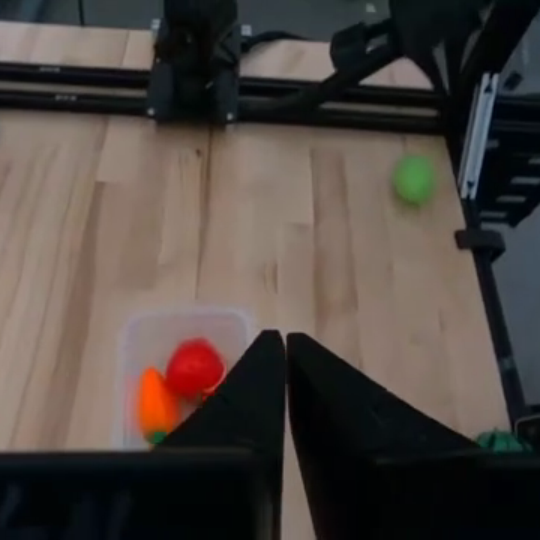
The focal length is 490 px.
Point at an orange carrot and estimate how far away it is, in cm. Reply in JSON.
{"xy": [155, 401], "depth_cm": 45.0}
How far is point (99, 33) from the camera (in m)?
0.76
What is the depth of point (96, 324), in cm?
52.8
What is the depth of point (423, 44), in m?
0.45
